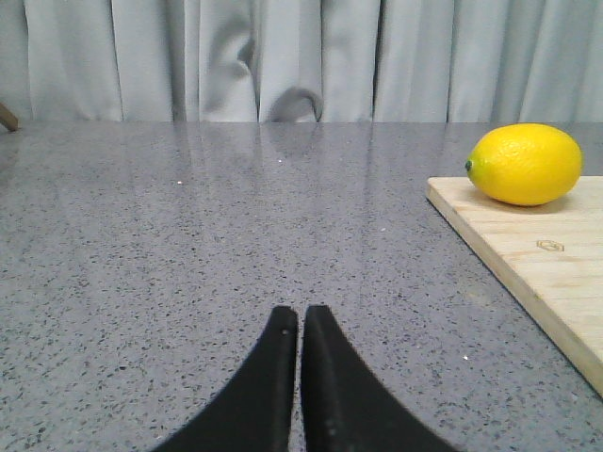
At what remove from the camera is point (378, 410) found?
71 mm

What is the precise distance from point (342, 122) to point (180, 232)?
0.417 metres

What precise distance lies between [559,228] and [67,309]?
0.330 metres

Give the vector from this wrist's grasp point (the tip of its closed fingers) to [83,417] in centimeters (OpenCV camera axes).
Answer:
(-9.2, 5.6, 8.2)

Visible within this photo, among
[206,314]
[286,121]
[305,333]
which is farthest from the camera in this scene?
[286,121]

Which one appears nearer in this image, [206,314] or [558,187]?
[206,314]

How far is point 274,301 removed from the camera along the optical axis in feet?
0.911

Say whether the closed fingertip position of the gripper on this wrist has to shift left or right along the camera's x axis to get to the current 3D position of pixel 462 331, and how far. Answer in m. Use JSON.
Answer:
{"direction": "right", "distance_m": 0.088}

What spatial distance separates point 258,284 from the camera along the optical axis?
0.962 ft

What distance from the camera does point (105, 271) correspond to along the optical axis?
30.5 cm

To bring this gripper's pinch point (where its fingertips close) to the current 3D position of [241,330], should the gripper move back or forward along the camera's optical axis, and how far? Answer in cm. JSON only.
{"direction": "forward", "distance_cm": 13.6}

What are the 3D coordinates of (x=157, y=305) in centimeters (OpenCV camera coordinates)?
(-8.4, 5.8, 27.2)

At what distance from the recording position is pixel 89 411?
20.2cm

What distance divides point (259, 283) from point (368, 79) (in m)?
0.507

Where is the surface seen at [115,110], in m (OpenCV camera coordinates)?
(-0.274, -0.142, 0.688)

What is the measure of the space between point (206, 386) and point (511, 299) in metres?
0.186

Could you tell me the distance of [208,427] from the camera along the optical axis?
66 millimetres

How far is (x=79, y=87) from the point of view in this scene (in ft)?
2.182

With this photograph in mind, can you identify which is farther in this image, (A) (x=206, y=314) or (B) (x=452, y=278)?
(B) (x=452, y=278)

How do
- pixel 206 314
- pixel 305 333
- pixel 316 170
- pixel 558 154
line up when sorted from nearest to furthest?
pixel 305 333
pixel 206 314
pixel 558 154
pixel 316 170

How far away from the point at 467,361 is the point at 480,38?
0.608 m

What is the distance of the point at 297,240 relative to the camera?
351mm

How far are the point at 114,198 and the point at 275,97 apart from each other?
34.1 cm

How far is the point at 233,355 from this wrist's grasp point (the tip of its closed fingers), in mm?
130

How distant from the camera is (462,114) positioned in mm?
753

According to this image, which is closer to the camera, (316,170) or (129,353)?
(129,353)

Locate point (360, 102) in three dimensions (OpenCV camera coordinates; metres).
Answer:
(0.092, -0.165, 0.730)
